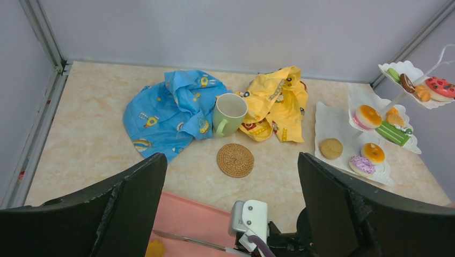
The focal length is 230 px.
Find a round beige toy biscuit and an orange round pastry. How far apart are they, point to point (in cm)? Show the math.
Round beige toy biscuit: at (330, 146), depth ≈ 66.0 cm
Orange round pastry: at (372, 152), depth ≈ 69.1 cm
Offset in the image plane ≈ 14.0 cm
Depth offset = 69.1 - 66.0 = 3.1 cm
Distance = sqrt(offset in the image plane^2 + depth offset^2) = sqrt(14.0^2 + 3.1^2) = 14.3 cm
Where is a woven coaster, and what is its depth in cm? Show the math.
Location: (234, 157)
Edge pixels: (217, 160), (253, 160)
Size in pixels = 253 - 217 = 36 px
Actual size ≈ 9.8 cm
Distance = focal length * actual size / size in pixels = 230 * 9.8 / 36 = 62.6 cm
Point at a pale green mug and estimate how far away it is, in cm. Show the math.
Location: (231, 107)
Edge pixels: (225, 136), (234, 94)
Size in pixels = sqrt((234 - 225)^2 + (136 - 94)^2) = 43 px
Actual size ≈ 11.3 cm
Distance = focal length * actual size / size in pixels = 230 * 11.3 / 43 = 60.4 cm
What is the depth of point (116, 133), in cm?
57.3
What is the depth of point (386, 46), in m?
0.87
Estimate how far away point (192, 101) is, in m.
0.60
